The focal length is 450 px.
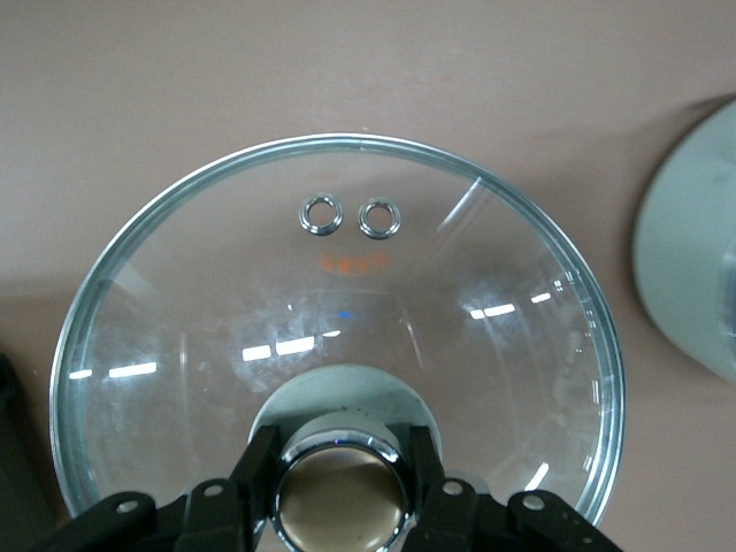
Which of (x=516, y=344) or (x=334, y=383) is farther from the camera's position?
(x=516, y=344)

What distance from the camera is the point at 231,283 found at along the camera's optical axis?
181 millimetres

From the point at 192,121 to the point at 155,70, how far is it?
0.050 metres

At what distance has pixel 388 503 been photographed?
0.131m

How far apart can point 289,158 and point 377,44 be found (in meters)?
0.248

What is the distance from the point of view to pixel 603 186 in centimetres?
38.4

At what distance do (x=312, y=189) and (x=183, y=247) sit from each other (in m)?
0.056

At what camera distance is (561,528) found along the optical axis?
9.7 cm

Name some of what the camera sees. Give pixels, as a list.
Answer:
- glass (345, 299)

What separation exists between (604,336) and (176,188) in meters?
0.178

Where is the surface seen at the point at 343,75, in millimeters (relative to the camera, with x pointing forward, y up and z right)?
(373, 173, -24)

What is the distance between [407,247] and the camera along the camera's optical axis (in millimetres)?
179

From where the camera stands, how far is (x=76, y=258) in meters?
0.438

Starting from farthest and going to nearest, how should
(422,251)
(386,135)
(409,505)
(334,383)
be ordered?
1. (386,135)
2. (422,251)
3. (334,383)
4. (409,505)

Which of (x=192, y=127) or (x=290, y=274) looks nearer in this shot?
(x=290, y=274)

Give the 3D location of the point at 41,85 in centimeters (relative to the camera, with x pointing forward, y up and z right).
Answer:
(39.3, 17.4, -29.3)

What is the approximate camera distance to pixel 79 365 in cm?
18.2

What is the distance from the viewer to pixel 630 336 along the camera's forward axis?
0.421 m
